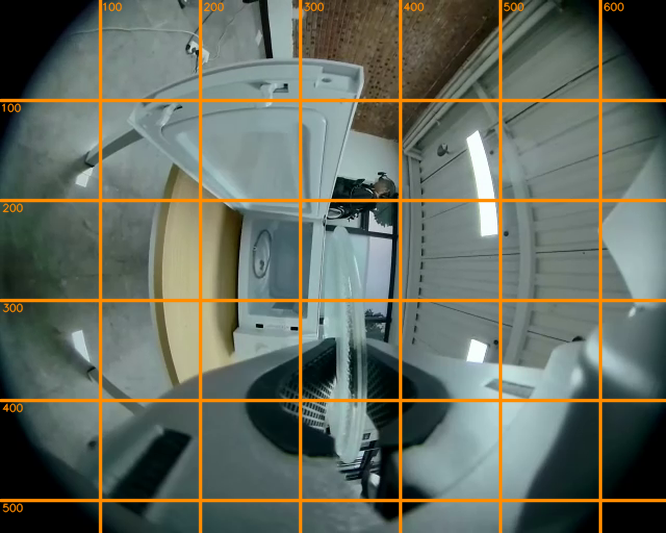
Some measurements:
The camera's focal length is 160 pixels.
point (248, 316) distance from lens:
16.0 in
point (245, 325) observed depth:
15.8 in
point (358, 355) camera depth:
3.5 in
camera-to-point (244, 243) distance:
15.9 in
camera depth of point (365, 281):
122.5 in
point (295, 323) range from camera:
16.8 in
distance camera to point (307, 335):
16.6 in
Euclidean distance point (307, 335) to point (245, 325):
7.3 in
